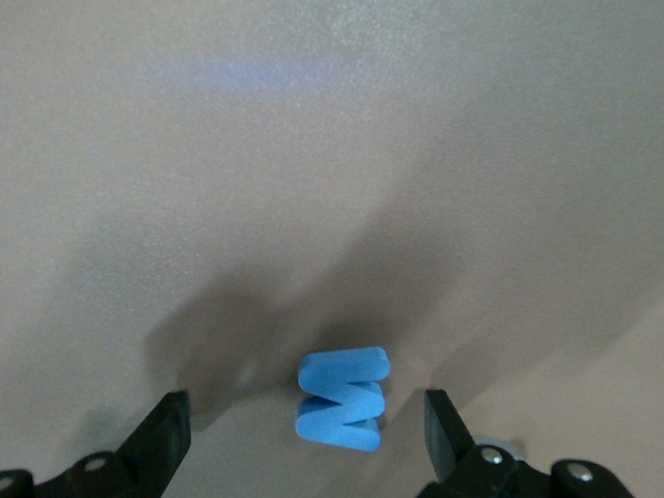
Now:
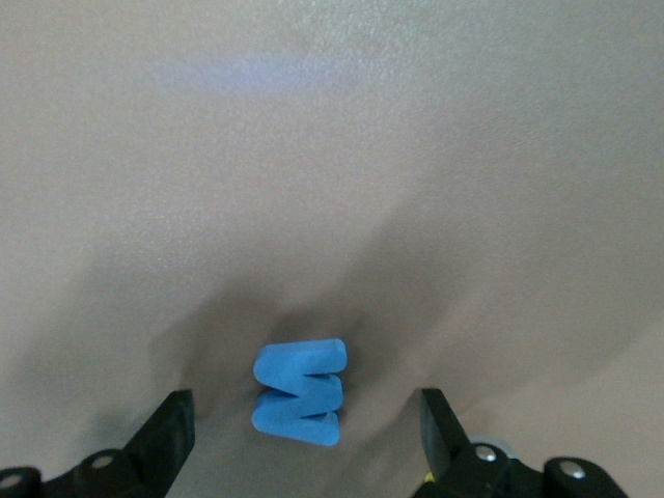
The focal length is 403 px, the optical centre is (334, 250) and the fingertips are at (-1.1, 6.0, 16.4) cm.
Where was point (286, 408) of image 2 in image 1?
[329, 416]
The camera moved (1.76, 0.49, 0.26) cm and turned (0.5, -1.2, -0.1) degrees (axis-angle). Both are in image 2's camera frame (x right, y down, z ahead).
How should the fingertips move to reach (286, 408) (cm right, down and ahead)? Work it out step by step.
Match in image 1: (329, 416)
Lens distortion: small
Without the rotation = (329, 416) rotated by (-0.5, 1.2, 0.1) degrees = (337, 420)
Disparity in x = 337 - 286 = 51 px
Pixels from centre = 337 - 334 = 3 px
Depth = (focal length * move right - pixels from centre * move ahead) / disparity = (403 * 1.76 - 3 * 0.26) / 51 = (709.28 - 0.78) / 51 = 708.5 / 51 = 13.9 cm
Right of the camera = (x - centre x) * depth / focal length = (286 - 334) * 13.9 / 403 = -1.7 cm
Down from the camera = (y - centre y) * depth / focal length = (408 - 250) * 13.9 / 403 = 5.4 cm
Offset = (right, down, depth) - fingertips = (-1.7, 5.4, 13.9) - (-1.1, 6.0, 16.4) = (-0.6, -0.6, -2.5) cm
Would closing now pinch that exact spot? yes
